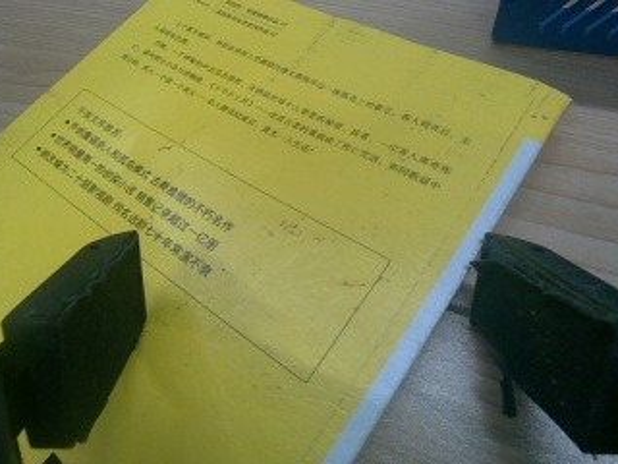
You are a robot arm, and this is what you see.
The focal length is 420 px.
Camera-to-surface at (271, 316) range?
8.5 cm.
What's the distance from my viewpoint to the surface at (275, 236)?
9.3 cm.
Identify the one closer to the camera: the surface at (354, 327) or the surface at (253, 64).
The surface at (354, 327).
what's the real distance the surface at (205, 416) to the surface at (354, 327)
3.6 cm.
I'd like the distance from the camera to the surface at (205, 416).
7.7 cm.
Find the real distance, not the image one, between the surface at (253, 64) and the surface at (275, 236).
7.1 cm.
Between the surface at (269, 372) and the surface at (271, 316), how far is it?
1.1 cm.
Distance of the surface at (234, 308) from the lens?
8.6 cm.
